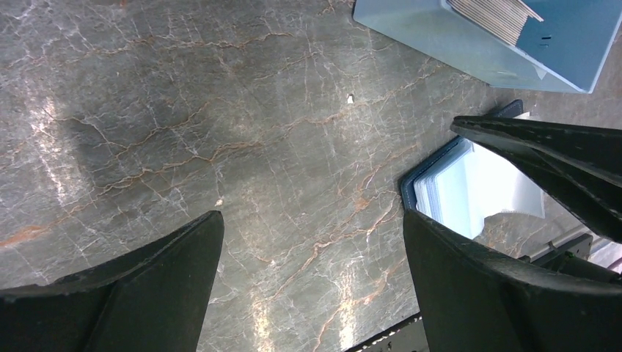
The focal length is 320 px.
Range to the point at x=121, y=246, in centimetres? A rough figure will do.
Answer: 16
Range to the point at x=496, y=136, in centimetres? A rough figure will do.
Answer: 12
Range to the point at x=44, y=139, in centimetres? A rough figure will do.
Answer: 14
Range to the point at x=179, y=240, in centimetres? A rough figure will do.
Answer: 10
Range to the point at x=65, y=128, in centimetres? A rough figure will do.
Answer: 14
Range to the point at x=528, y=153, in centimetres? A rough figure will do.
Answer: 12
